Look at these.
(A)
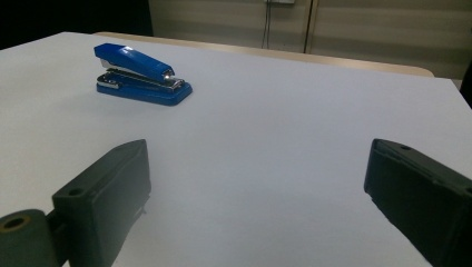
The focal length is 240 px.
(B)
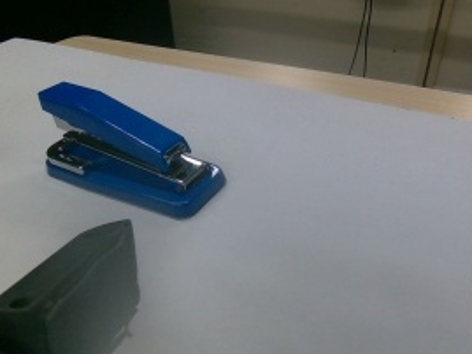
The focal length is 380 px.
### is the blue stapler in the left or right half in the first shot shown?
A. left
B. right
A

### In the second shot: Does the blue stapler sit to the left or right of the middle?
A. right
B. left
B

